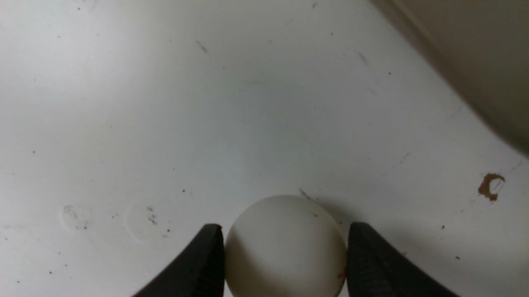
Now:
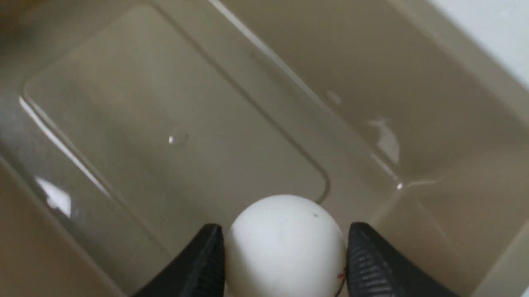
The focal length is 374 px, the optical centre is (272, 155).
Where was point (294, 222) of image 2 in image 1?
moved
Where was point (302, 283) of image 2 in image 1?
moved
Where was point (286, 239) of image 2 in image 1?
moved
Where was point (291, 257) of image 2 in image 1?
moved
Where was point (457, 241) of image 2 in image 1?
out of view
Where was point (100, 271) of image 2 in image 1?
out of view
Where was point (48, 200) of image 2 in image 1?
out of view
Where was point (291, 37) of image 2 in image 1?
out of view
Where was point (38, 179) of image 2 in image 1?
out of view
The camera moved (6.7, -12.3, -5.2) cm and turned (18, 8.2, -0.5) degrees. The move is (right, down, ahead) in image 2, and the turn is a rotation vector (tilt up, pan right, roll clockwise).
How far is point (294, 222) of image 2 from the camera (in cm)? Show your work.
In image 1: it moved, so can't triangulate
Depth ≈ 11.1 cm
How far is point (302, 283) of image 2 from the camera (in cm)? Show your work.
In image 1: it moved, so can't triangulate
Depth ≈ 10.3 cm
